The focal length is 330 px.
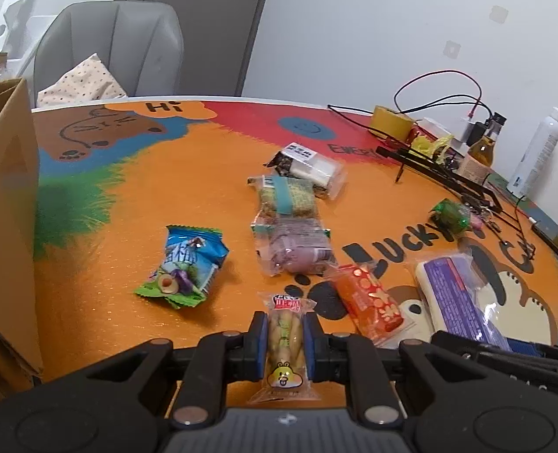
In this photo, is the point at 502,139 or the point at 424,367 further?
the point at 502,139

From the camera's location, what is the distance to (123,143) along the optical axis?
1.068ft

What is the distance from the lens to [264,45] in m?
1.703

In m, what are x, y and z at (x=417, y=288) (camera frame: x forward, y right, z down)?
(0.252, 0.115, 0.050)

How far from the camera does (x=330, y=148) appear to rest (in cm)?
44.9

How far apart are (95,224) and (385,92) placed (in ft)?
3.536

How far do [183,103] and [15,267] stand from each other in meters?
0.417

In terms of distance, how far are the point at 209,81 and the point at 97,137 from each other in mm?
1757

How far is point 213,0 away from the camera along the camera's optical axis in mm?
1527

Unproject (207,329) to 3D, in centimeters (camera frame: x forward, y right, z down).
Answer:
(17.6, -4.1, 5.8)

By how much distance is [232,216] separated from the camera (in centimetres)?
26.8

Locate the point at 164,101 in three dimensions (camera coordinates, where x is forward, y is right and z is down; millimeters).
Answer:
(460, -178, -195)

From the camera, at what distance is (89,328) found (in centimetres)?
15.3

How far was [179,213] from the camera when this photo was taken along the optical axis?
0.254 m

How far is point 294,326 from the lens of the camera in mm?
138

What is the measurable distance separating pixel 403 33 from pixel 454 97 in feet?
1.026

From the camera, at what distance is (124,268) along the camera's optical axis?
194 millimetres

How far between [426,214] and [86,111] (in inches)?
18.58

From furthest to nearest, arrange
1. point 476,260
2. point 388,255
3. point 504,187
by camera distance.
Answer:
point 504,187
point 476,260
point 388,255

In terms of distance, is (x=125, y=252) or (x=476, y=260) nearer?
(x=125, y=252)

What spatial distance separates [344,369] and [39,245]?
214mm

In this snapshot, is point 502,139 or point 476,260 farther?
point 502,139

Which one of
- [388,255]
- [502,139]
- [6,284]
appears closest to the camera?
[6,284]
